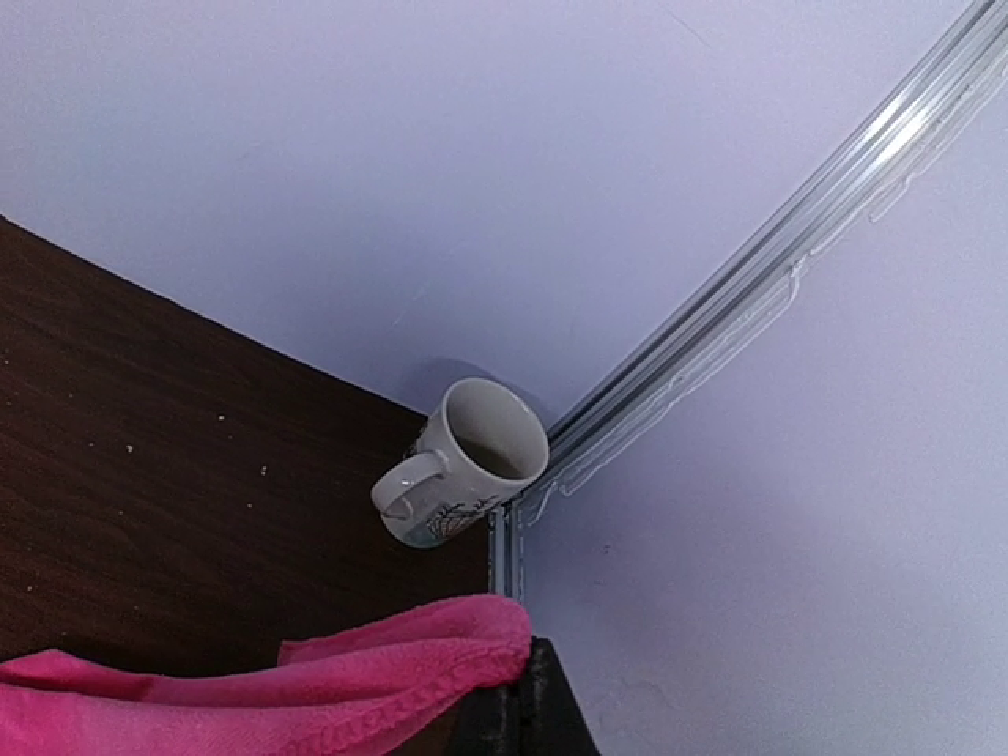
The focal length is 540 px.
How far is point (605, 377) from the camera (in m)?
0.52
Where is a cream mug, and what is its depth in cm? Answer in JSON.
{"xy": [498, 448], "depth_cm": 43.0}
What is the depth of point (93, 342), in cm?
35.9
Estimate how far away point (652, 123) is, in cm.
35.0
